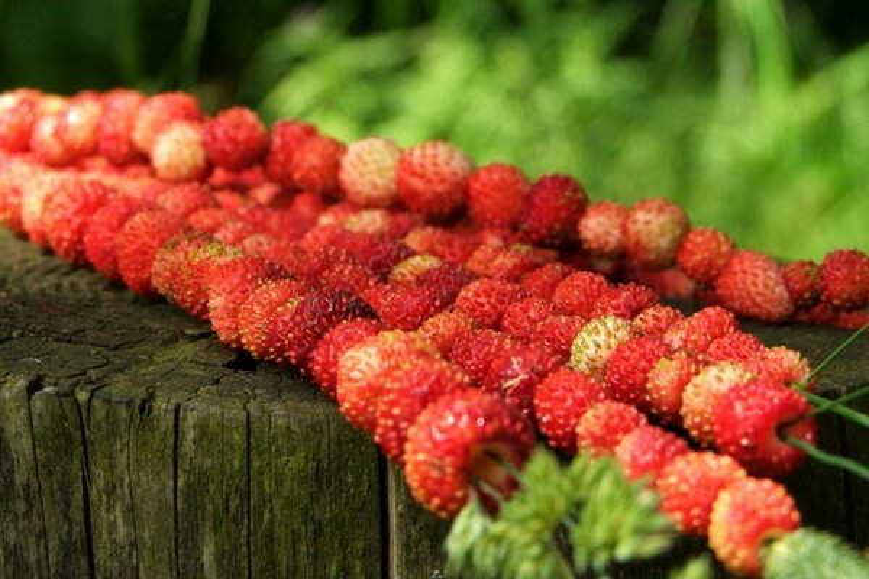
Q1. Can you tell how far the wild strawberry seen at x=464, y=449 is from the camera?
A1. about 19.6 centimeters

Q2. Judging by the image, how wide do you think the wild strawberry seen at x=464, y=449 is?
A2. about 1.3 centimeters

